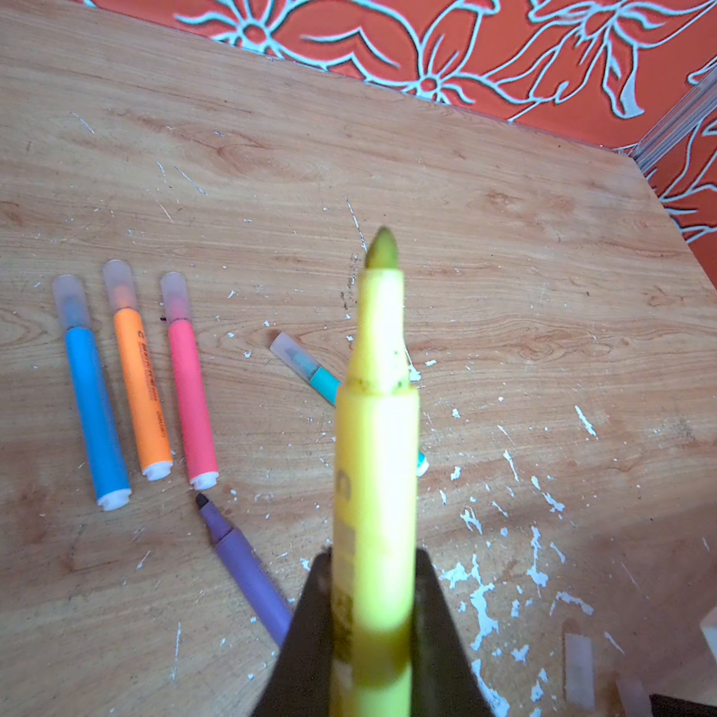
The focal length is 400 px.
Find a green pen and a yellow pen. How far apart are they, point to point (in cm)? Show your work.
Green pen: at (290, 352), depth: about 27.8 cm
Yellow pen: at (378, 401), depth: about 6.7 cm
Offset across the image: about 5.2 cm
Depth offset = 27.8 - 6.7 = 21.1 cm
Distance = sqrt(offset across the image^2 + depth offset^2) = sqrt(5.2^2 + 21.1^2) = 21.7 cm
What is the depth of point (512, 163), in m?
0.531
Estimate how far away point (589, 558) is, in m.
0.304
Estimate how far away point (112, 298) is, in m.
0.253
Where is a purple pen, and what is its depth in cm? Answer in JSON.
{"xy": [235, 551], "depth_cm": 21.3}
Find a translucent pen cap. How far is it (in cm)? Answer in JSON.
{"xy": [119, 275], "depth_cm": 26.1}
